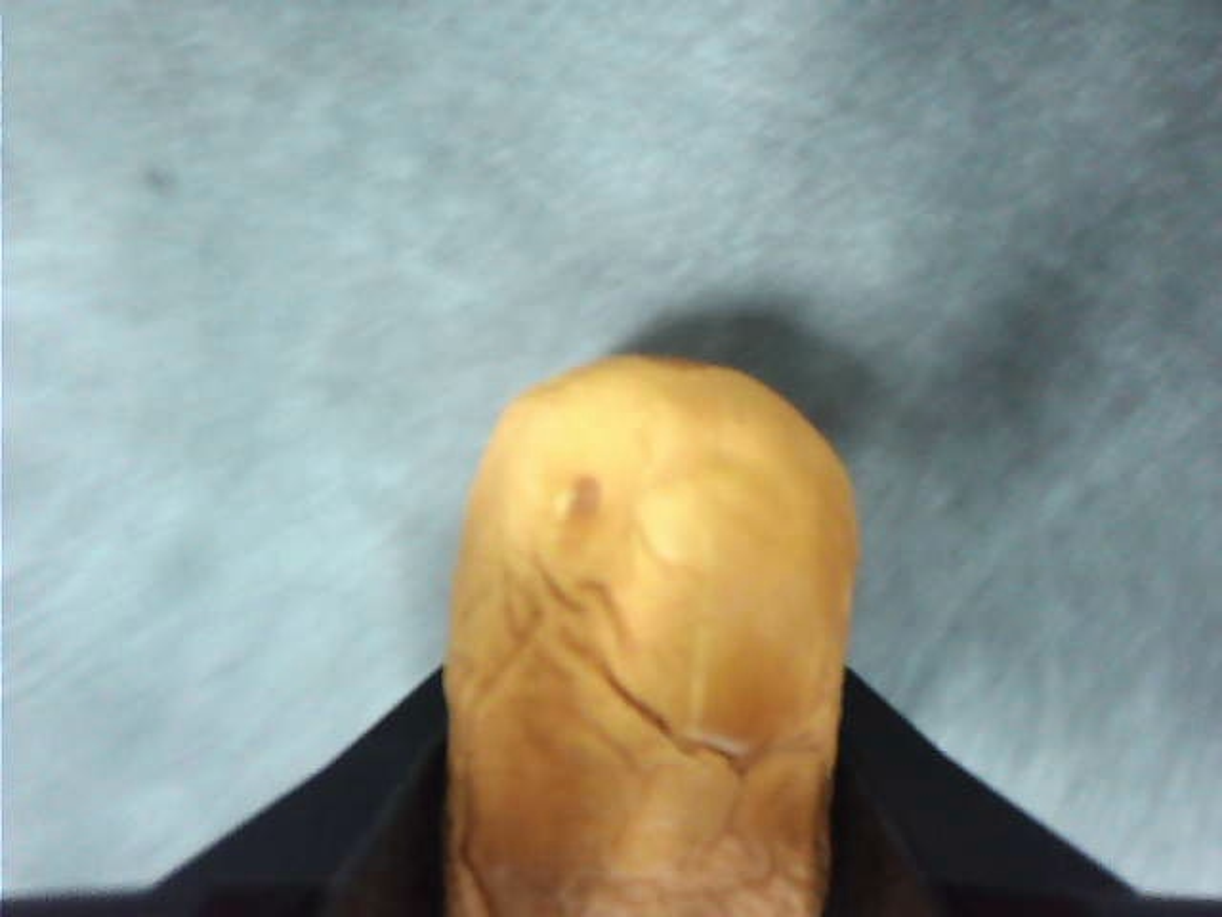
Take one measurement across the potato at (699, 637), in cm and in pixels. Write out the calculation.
True size ≈ 4.1 cm
Edges: (451, 637), (846, 637)
Size in the image = 846 - 451 = 395 px
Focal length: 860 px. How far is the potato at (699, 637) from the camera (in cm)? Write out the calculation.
Depth = focal length * true size / size in the image = 860 * 4.1 / 395 = 8.9 cm
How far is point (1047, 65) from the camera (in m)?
0.113
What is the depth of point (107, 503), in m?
0.147
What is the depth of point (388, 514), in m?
0.139
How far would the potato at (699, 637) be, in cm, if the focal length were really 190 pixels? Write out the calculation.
Depth = focal length * true size / size in the image = 190 * 4.1 / 395 = 2.0 cm
